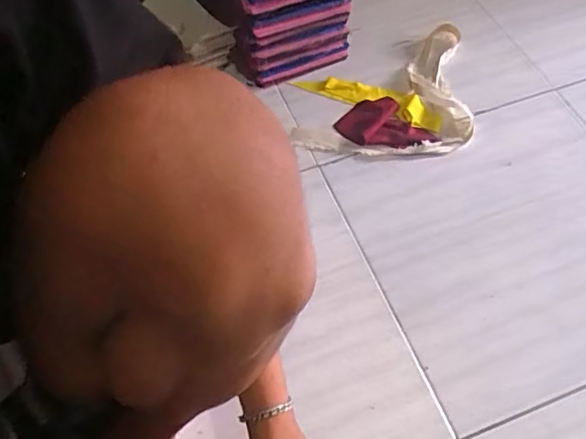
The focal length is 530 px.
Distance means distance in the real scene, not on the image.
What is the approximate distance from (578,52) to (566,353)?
0.562 meters

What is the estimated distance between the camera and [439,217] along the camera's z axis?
735 mm

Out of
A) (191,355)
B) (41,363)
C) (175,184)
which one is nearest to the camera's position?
(175,184)

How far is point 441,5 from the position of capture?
976 mm

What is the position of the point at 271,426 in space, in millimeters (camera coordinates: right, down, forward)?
(-15, 153, 392)

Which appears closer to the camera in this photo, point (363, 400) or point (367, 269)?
point (363, 400)

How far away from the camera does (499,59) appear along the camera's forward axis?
89.5 cm

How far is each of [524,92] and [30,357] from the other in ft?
2.623

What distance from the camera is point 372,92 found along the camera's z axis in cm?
85.4

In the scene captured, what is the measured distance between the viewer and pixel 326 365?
2.032ft

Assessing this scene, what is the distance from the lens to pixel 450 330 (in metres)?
0.644

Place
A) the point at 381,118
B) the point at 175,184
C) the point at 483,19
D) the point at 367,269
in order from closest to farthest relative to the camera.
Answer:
the point at 175,184 → the point at 367,269 → the point at 381,118 → the point at 483,19

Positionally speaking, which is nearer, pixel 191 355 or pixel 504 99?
pixel 191 355

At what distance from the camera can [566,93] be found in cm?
86.3

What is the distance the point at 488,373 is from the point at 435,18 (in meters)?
0.640

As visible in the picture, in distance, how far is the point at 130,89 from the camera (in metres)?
0.200

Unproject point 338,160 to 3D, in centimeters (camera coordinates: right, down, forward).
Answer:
(6.8, -8.8, 79.0)

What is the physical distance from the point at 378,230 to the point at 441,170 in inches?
5.65

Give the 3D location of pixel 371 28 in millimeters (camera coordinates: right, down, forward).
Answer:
(140, -341, 952)

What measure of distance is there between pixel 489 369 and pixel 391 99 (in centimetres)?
43.6

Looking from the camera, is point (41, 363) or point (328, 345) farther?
point (328, 345)

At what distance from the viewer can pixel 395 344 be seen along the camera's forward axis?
24.83 inches

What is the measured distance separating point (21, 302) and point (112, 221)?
5.53 inches
